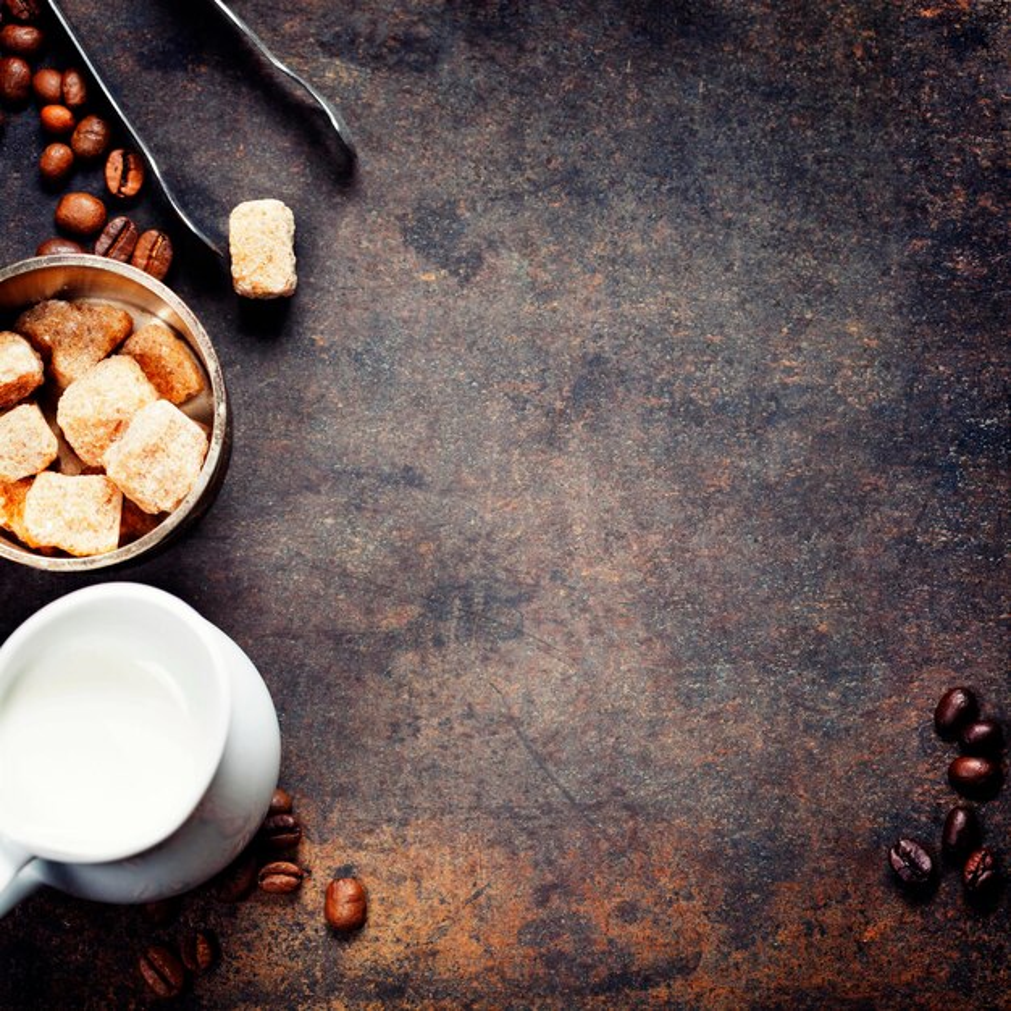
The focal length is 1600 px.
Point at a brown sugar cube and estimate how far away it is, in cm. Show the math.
Pixel: (75, 335)
Edges: (18, 331), (130, 331)
Span in pixels = 130 - 18 = 112 px
True span ≈ 2.4 cm
Depth = focal length · true span / span in pixels = 1600 · 2.4 / 112 = 34.3 cm
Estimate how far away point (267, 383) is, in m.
0.366
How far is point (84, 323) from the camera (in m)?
0.345
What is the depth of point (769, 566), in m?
0.370
